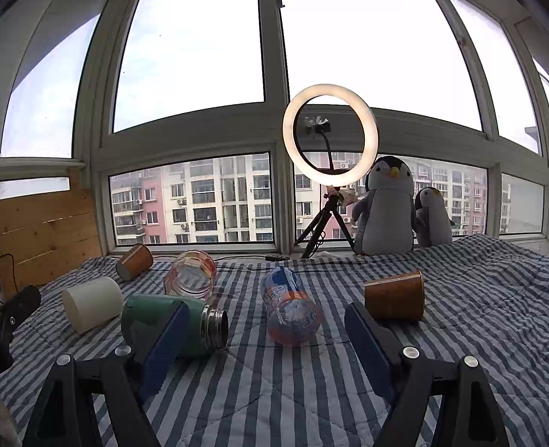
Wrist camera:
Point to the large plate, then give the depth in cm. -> No large plate in this image.
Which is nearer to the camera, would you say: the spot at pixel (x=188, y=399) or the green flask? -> spot at pixel (x=188, y=399)
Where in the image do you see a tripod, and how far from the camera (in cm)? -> (x=334, y=199), 59.0 cm
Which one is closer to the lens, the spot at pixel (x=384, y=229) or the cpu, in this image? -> No cpu visible.
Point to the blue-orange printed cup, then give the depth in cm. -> (x=289, y=307), 25.4 cm
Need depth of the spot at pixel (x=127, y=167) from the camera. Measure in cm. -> 70.2
